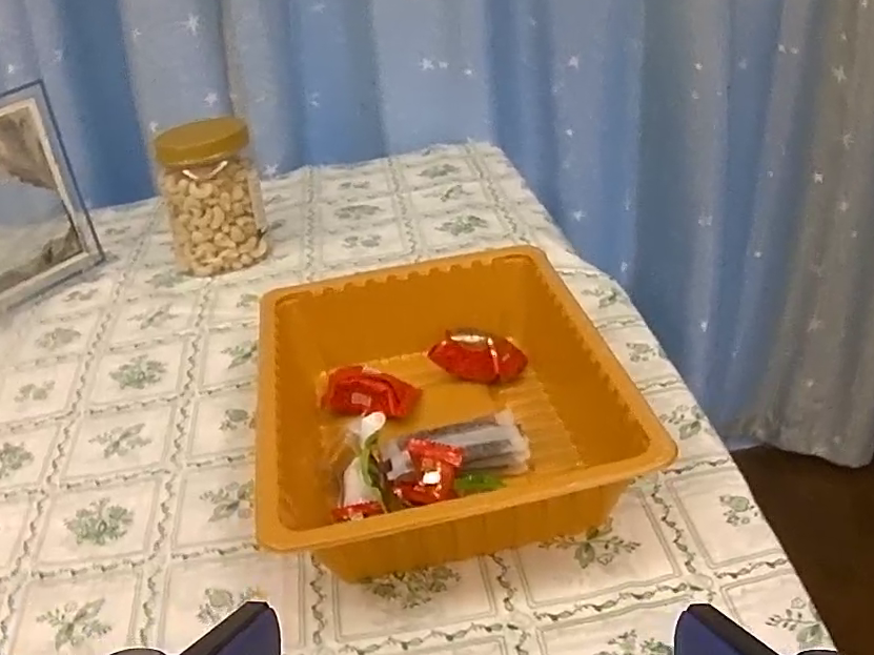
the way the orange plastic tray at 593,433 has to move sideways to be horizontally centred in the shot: left.
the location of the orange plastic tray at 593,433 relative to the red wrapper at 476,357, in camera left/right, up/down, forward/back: 0.070 m to the right, 0.052 m down and 0.078 m back
